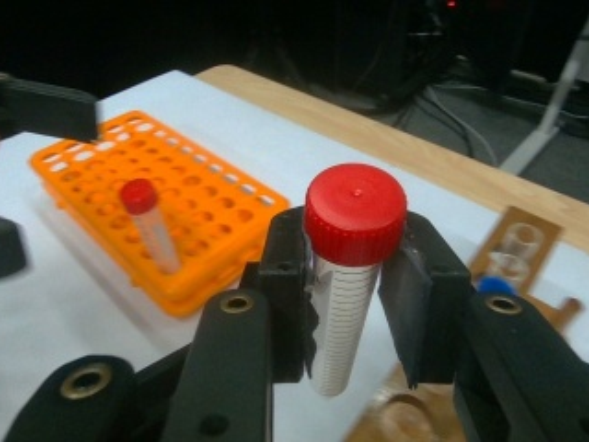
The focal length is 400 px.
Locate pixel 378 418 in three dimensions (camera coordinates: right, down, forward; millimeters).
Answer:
(36, 84, 169)

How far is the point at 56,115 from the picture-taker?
20.2 centimetres

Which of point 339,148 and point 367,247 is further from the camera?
point 339,148

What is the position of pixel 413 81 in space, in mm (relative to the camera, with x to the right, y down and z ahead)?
(525, -614, 1746)

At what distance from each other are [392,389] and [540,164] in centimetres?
154.8

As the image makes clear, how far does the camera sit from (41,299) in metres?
0.328

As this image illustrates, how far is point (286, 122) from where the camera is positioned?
50.8 centimetres

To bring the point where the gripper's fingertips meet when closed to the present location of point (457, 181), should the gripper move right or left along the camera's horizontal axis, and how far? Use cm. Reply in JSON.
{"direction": "right", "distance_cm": 17.1}

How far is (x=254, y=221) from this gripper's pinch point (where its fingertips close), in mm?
204

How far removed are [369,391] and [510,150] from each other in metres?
1.536

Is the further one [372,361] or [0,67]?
[0,67]

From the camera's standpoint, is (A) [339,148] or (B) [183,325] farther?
(A) [339,148]

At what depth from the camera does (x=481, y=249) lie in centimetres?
23.5

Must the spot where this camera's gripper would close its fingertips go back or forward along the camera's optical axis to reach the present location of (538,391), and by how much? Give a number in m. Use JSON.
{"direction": "back", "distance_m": 0.066}

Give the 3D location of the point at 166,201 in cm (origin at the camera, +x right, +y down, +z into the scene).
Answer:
(-10.6, -1.6, 33.6)

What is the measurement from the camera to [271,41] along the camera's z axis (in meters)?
1.581

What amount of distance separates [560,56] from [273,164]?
1.945 meters

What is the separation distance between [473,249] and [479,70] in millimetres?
1653

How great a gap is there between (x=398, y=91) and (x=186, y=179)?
59.34 inches

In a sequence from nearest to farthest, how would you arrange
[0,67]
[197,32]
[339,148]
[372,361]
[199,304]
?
[372,361] → [199,304] → [339,148] → [0,67] → [197,32]

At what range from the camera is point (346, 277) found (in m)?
0.077

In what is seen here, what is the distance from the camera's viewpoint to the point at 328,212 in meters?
0.068

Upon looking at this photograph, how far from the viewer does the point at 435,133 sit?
1.627m

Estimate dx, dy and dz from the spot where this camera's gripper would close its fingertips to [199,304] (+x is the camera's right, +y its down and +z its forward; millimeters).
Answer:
(-82, 56, 187)

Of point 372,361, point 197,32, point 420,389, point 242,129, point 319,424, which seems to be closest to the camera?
point 420,389

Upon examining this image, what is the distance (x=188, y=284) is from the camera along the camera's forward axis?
27.6 cm

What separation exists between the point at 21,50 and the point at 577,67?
1654 mm
